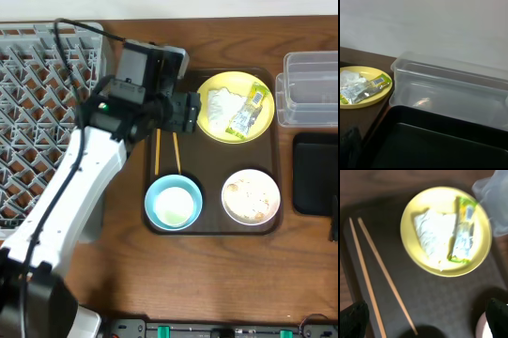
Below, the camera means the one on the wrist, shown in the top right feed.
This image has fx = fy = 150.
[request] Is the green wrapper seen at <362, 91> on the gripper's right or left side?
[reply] That's left.
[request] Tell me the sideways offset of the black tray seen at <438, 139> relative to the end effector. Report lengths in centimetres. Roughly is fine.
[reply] Probably 1 cm right.
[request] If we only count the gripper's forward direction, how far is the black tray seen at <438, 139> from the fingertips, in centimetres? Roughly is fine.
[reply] 16 cm in the pointing direction.
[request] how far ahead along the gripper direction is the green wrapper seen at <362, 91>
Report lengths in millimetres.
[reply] Roughly 240 mm ahead of the tips.
